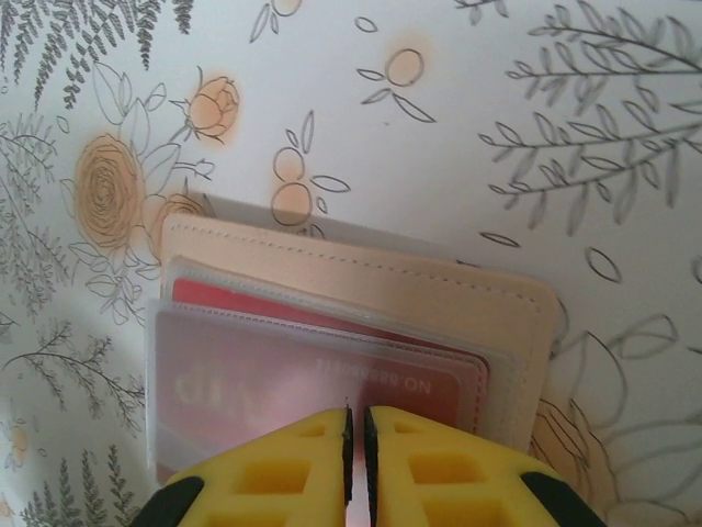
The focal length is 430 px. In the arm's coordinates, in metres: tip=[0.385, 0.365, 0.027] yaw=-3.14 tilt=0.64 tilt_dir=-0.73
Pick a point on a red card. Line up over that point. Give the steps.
Red card: pixel (329, 379)
Spot straight below the gripper: (380, 410)
Error right in the picture ≈ -0.010 m
Error up in the picture ≈ 0.008 m
Picture right, in the arm's axes = (cos(yaw), sin(yaw)) = (cos(-3.14), sin(-3.14)) = (-1.000, -0.002)
Picture up, in the arm's axes = (-sin(yaw), cos(yaw)) = (0.002, -1.000)
Move = error right × picture right + error up × picture up = -0.010 × (-1.000, -0.002) + 0.008 × (0.002, -1.000) = (0.010, -0.008) m
Target = tip + move = (0.385, 0.365) + (0.010, -0.008) = (0.395, 0.357) m
Length of the move = √(0.010² + (-0.008)²) = 0.013 m
Lined up to begin with (within 0.02 m)? 0.013 < 0.02, so yes
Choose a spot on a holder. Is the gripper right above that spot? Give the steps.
Holder: pixel (362, 275)
Spot straight below the gripper: (380, 410)
Error right in the picture ≈ -0.002 m
Error up in the picture ≈ 0.033 m
Picture right, in the arm's axes = (cos(yaw), sin(yaw)) = (cos(-3.14), sin(-3.14)) = (-1.000, -0.002)
Picture up, in the arm's axes = (-sin(yaw), cos(yaw)) = (0.002, -1.000)
Move = error right × picture right + error up × picture up = -0.002 × (-1.000, -0.002) + 0.033 × (0.002, -1.000) = (0.002, -0.033) m
Target = tip + move = (0.385, 0.365) + (0.002, -0.033) = (0.387, 0.332) m
Length of the move = √(0.002² + (-0.033)²) = 0.033 m
Lined up (within 0.02 m)? 0.033 ≥ 0.02, so no
